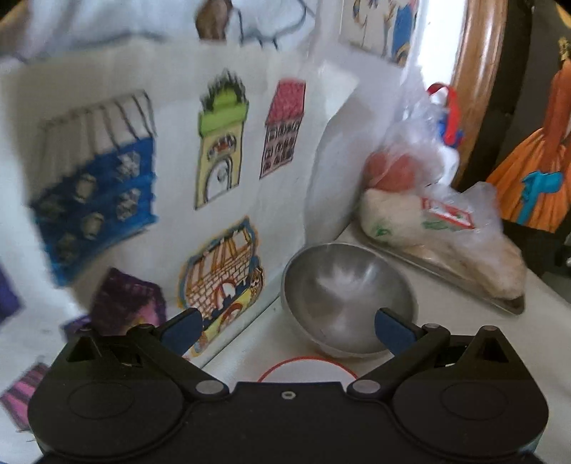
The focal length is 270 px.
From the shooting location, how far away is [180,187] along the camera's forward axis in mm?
117

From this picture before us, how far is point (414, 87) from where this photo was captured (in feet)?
1.083

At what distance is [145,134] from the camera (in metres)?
0.087

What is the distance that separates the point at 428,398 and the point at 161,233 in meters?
0.126

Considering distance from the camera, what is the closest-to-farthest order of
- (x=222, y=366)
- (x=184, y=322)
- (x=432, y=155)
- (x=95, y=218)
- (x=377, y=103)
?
(x=95, y=218) < (x=184, y=322) < (x=222, y=366) < (x=377, y=103) < (x=432, y=155)

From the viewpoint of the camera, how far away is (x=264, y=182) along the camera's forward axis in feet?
0.579

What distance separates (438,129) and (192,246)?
0.385 metres

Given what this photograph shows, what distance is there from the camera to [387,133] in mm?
348

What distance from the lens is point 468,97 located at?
337mm

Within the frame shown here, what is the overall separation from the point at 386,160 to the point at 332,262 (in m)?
0.180

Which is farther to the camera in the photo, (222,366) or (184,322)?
(222,366)

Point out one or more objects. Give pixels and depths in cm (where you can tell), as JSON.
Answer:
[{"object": "red-and-green label", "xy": [447, 213], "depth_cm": 32.1}, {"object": "white countertop", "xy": [445, 321]}, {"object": "metal tray", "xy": [506, 303], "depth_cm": 28.7}, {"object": "small round stainless-steel bowl", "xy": [348, 296], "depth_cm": 26.1}, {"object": "white plate", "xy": [309, 372], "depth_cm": 18.7}]

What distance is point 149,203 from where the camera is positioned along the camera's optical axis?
106mm

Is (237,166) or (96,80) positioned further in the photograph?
(237,166)

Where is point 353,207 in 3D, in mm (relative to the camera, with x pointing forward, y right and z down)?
(375, 95, -56)

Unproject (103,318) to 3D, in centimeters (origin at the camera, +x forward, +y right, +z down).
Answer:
(10.3, -8.9, 3.5)

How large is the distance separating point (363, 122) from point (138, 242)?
0.263 meters

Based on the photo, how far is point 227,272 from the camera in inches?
7.35
